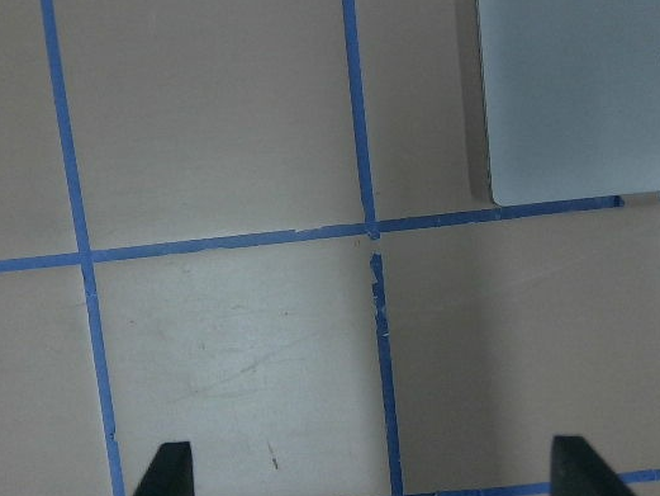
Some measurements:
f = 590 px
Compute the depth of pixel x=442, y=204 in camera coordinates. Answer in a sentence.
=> The camera's distance to pixel x=442, y=204 comes out to 486 mm.
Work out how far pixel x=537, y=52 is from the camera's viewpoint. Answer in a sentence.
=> The distance between the lens and pixel x=537, y=52 is 465 mm.
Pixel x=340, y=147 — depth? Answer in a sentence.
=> Pixel x=340, y=147 lies at roughly 480 mm from the camera.
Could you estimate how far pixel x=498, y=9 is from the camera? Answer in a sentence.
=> In this image, the depth of pixel x=498, y=9 is roughly 462 mm.
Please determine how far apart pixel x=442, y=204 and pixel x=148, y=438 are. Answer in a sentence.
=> Pixel x=442, y=204 and pixel x=148, y=438 sit about 321 mm from each other.
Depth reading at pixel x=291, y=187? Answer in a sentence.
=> Pixel x=291, y=187 is at a depth of 484 mm.
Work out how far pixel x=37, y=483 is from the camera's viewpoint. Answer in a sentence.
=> The camera depth at pixel x=37, y=483 is 514 mm.
